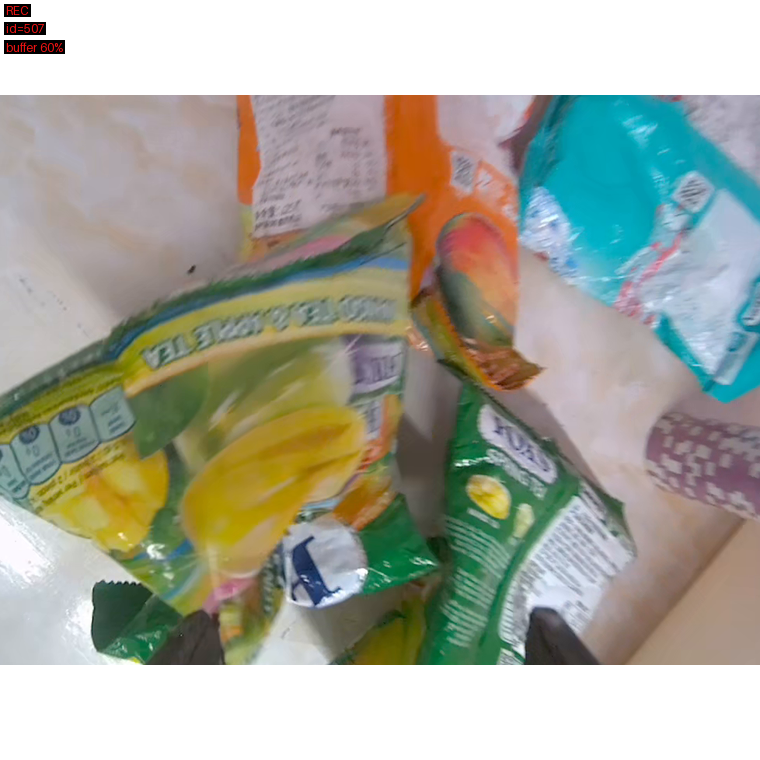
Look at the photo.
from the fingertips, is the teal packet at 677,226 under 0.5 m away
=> Yes
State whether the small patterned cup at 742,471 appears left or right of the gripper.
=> Right
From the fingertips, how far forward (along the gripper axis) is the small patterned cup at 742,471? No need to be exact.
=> 0.11 m
